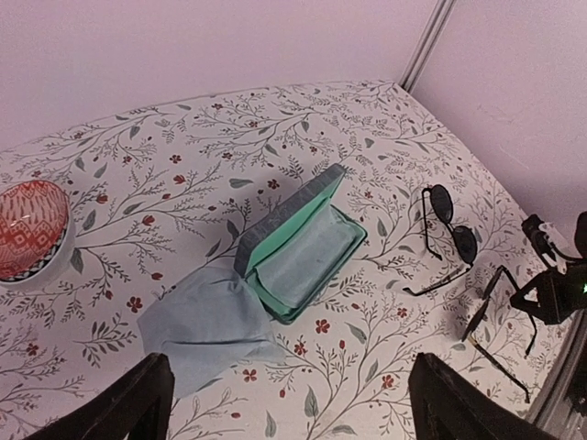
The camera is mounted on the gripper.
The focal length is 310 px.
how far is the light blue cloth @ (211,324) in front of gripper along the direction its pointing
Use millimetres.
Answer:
150 mm
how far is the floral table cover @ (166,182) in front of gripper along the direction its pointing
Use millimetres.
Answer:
303 mm
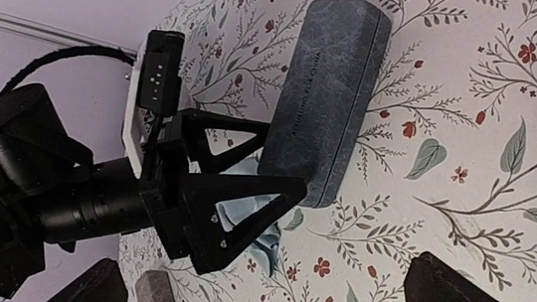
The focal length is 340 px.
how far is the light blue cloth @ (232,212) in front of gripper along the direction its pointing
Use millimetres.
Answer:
202 mm
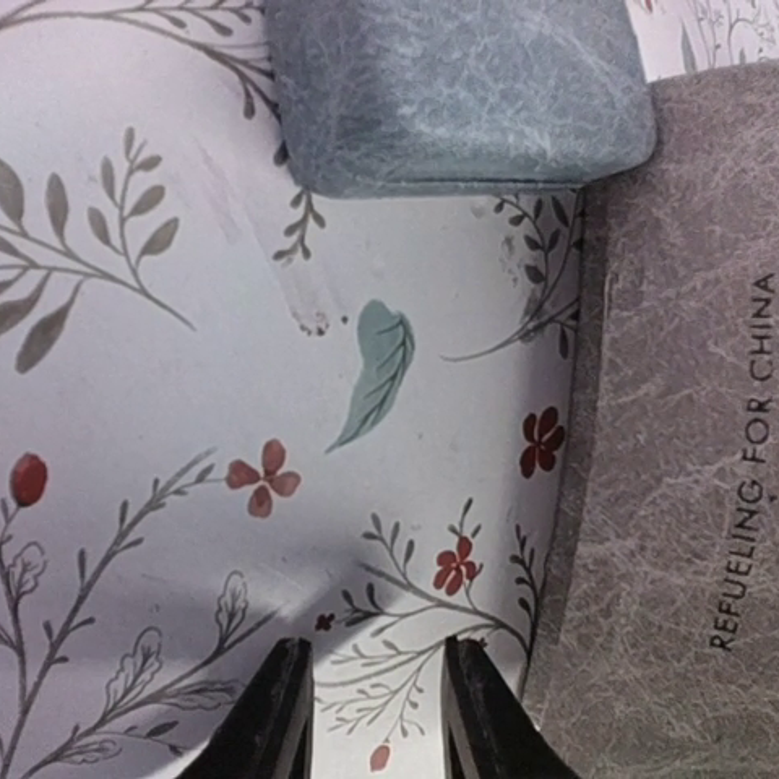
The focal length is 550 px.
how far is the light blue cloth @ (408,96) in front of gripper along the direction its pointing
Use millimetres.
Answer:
7 mm
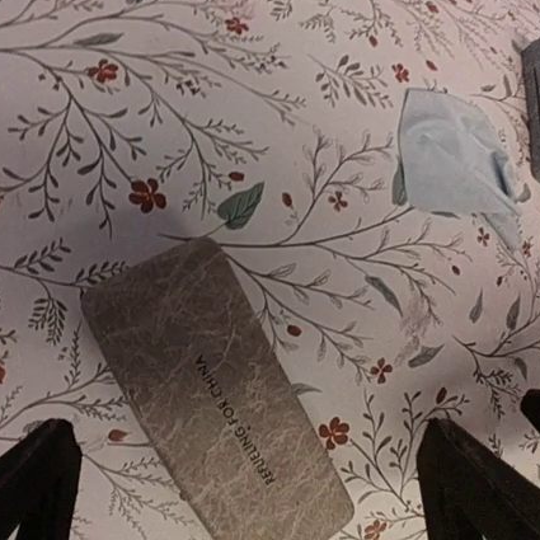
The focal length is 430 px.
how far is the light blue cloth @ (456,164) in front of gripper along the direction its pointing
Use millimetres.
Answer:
210 mm
